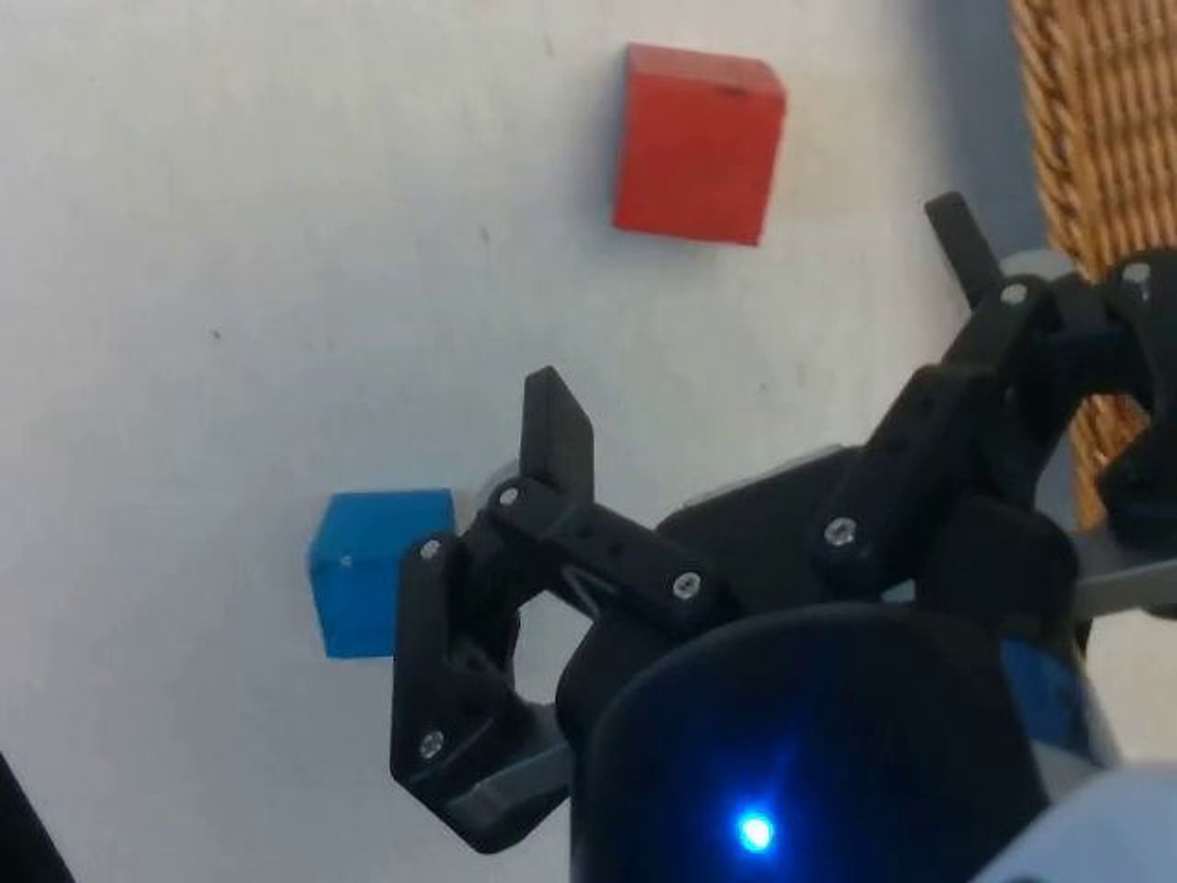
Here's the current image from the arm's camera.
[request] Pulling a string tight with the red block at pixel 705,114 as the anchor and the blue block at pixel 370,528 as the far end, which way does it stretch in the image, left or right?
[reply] Left
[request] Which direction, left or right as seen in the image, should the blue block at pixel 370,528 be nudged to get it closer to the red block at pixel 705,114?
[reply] Right
